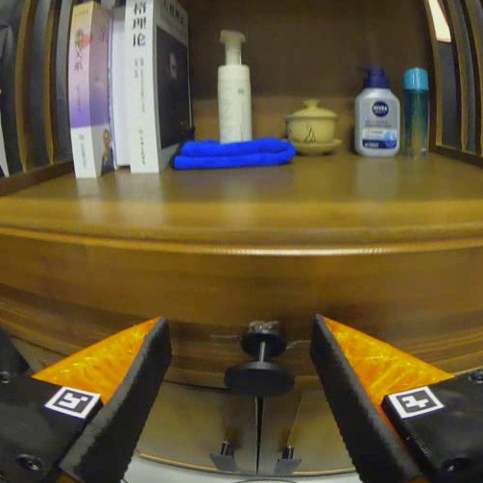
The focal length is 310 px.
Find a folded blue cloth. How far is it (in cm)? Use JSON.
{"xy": [233, 153], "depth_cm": 34.2}
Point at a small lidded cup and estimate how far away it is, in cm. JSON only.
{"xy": [312, 126], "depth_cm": 38.7}
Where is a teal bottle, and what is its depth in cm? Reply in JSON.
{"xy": [416, 108], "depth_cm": 37.0}
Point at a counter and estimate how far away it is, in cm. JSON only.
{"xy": [287, 201], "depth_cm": 20.8}
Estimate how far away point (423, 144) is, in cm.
38.5
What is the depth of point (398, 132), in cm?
38.6
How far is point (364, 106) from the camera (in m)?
0.379
